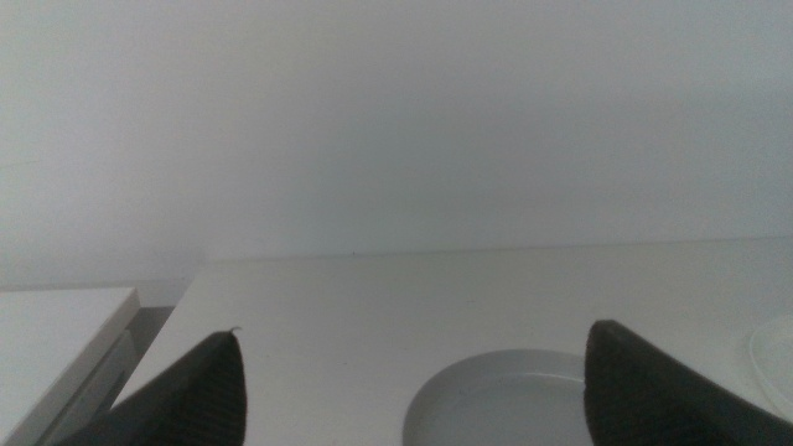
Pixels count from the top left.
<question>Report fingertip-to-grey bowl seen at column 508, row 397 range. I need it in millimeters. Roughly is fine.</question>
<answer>Approximately 321 mm.</answer>
